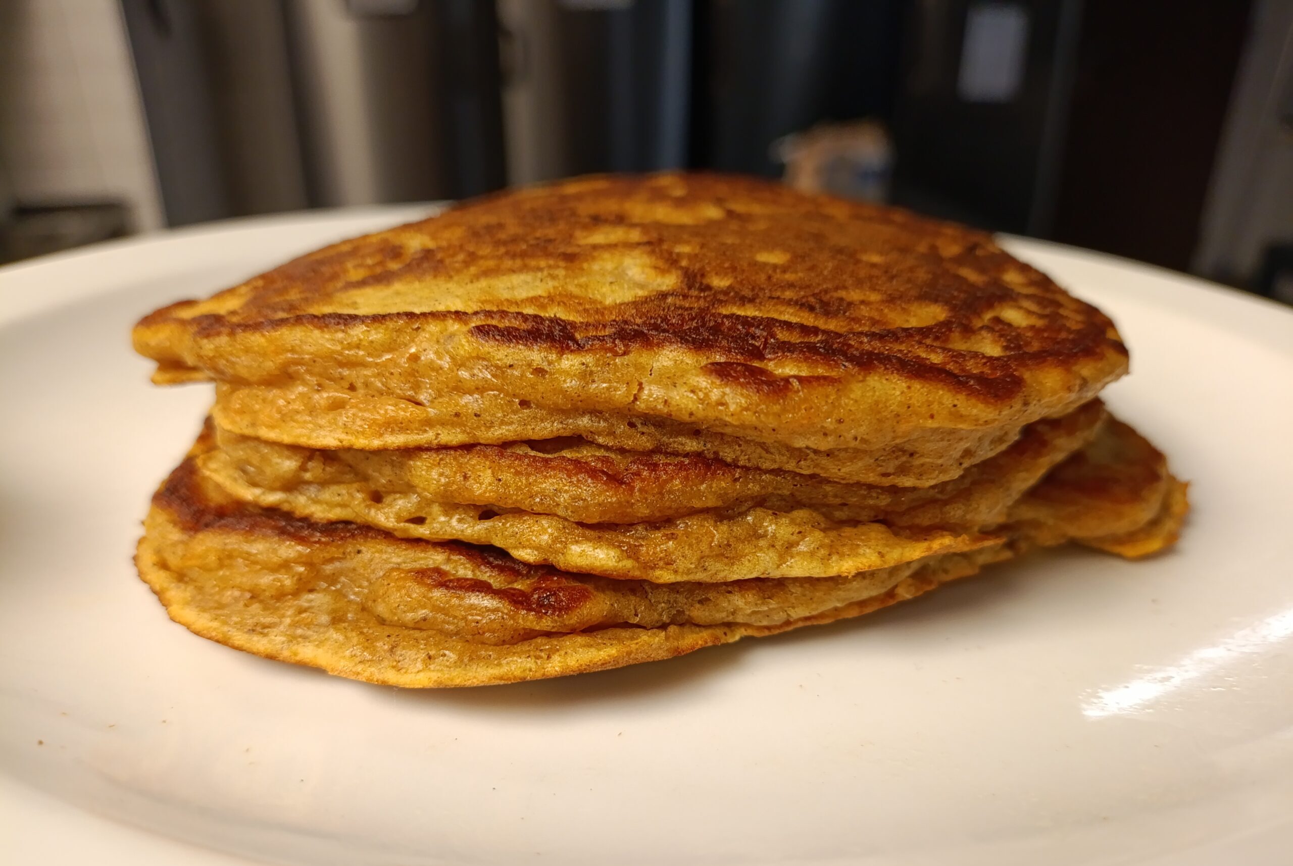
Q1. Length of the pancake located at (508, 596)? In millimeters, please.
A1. Approximately 117 mm.

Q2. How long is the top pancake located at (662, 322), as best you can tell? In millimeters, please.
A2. It measures roughly 117 mm.

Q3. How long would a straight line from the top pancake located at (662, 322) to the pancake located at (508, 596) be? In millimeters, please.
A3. Straight line: 36 mm.

